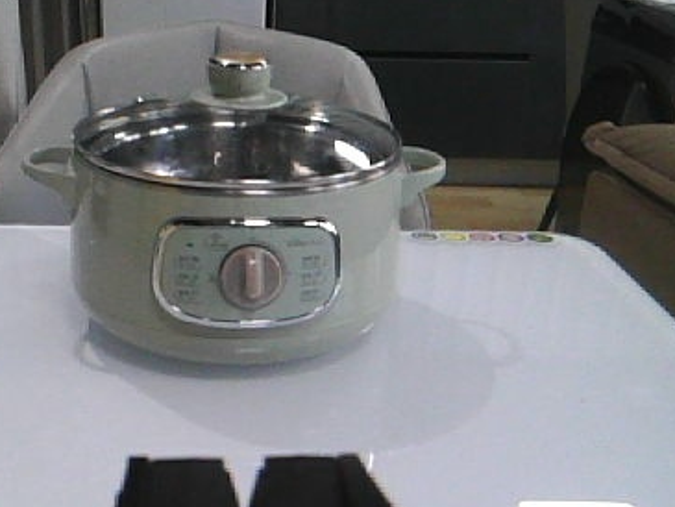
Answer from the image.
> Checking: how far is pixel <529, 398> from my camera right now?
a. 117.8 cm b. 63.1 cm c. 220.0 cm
b
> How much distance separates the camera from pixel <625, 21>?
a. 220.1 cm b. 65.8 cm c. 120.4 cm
a
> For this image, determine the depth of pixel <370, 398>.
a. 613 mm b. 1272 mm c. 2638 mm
a
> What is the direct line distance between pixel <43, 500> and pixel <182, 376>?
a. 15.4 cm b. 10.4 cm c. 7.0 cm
a
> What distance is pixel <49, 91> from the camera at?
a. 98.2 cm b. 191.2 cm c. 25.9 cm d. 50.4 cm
a
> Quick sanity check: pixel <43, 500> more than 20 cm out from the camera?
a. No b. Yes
b
